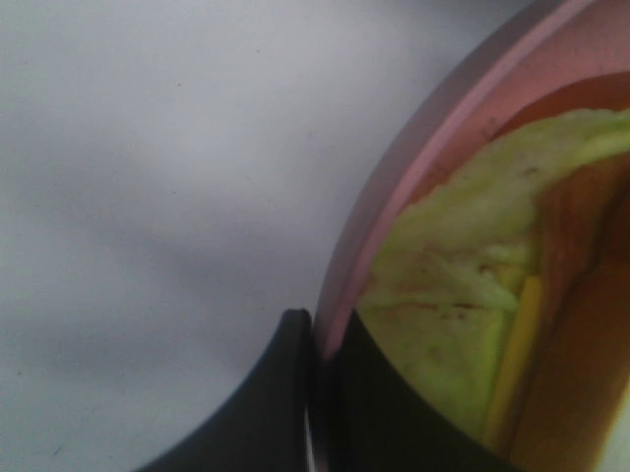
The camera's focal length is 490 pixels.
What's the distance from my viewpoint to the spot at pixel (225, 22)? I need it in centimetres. 20.4 cm.
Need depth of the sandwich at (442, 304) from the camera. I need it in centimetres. 12.9 cm.
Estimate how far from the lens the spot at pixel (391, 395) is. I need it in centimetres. 7.9 cm.
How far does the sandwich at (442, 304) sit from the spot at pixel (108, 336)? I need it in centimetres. 17.2 cm.
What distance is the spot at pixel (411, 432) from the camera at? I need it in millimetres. 69 mm.
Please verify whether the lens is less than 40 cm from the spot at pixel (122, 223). Yes.
